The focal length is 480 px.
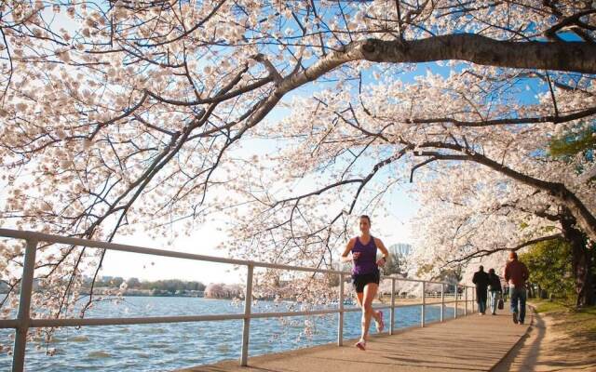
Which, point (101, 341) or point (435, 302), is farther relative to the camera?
point (101, 341)

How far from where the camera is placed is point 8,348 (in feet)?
16.8

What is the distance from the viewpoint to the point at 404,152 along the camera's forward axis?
438 inches

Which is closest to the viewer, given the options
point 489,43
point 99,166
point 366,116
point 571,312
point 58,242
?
point 58,242

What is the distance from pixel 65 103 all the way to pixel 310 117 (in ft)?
19.9

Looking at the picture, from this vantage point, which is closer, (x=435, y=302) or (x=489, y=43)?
(x=489, y=43)

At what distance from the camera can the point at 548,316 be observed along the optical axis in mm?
18625

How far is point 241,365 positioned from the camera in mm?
4918

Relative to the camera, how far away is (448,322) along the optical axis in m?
13.0

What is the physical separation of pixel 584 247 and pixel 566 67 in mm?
17929

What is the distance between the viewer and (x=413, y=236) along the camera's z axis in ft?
85.0

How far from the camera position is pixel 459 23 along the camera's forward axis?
32.6ft

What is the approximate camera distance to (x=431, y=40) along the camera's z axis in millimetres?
4598

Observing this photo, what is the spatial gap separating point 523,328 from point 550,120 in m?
5.84

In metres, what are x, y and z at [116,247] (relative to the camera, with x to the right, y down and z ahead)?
(-1.37, 0.47, 3.62)

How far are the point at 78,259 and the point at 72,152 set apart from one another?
143 cm

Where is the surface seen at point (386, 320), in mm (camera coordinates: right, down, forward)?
(5806, 8785, 31281)

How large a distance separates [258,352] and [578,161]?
1208 cm

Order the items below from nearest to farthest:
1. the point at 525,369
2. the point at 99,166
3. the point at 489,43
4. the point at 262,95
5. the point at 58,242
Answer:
the point at 58,242
the point at 489,43
the point at 525,369
the point at 99,166
the point at 262,95

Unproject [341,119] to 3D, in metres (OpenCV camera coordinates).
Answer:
(0.96, -1.47, 10.61)

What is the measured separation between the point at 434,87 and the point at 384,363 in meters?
7.12

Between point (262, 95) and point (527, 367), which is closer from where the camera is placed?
point (527, 367)

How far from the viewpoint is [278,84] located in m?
6.08
